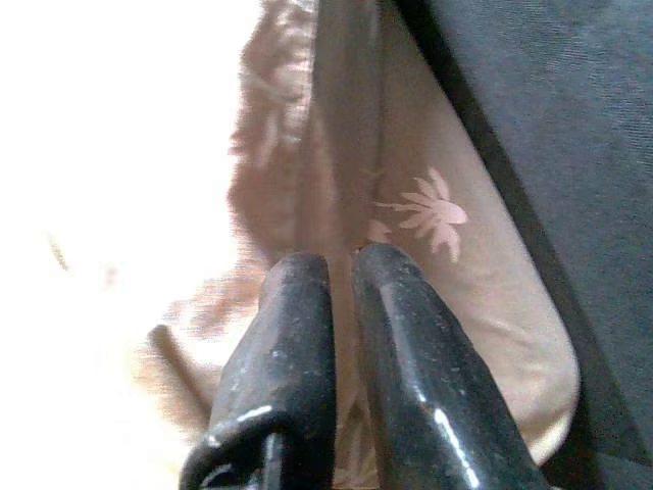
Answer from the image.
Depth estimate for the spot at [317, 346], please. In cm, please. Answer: Roughly 6.0 cm.
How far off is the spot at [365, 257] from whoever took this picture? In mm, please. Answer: Roughly 86 mm.
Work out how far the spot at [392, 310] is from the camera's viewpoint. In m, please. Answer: Roughly 0.067 m.
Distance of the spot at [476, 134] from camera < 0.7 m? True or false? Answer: True.
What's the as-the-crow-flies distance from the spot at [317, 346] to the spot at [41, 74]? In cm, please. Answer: Roughly 19.6 cm.
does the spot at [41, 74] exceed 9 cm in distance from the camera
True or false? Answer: True.
